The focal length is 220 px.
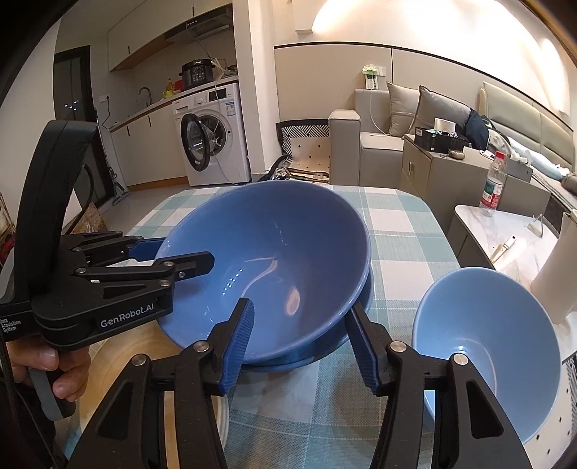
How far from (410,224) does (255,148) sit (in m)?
1.48

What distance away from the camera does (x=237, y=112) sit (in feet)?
4.39

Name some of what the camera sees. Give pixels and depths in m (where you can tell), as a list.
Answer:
- tan round plate (119,346)
- tabletop (400,231): 0.353 m
- light blue bowl (487,343)
- dark blue dish (364,289)

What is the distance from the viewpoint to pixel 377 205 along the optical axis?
0.42 metres

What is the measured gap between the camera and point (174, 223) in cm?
43.2

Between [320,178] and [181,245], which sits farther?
[320,178]

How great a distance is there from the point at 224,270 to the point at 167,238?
0.210 feet

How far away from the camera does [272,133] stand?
1.71m

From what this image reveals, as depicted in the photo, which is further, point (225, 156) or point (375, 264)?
point (225, 156)

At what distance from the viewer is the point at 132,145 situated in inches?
66.07

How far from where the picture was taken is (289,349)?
97mm

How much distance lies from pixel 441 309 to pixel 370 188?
381 mm

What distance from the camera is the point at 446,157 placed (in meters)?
0.58

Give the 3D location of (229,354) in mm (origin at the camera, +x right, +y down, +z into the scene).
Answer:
(-26, 39, 74)

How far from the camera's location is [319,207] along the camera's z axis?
0.19 metres

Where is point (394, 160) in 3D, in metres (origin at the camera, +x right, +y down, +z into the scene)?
(0.573, -0.531, 1.160)

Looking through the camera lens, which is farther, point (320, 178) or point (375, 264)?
point (320, 178)

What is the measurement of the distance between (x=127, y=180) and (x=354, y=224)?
2.92 m
